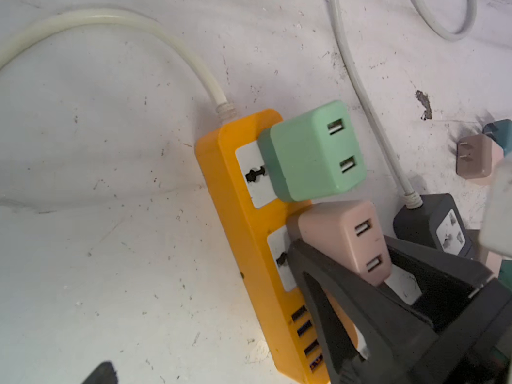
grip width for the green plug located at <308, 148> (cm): 4.7
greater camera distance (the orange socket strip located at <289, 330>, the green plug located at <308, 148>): orange socket strip
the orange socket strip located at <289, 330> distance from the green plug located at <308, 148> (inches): 3.8
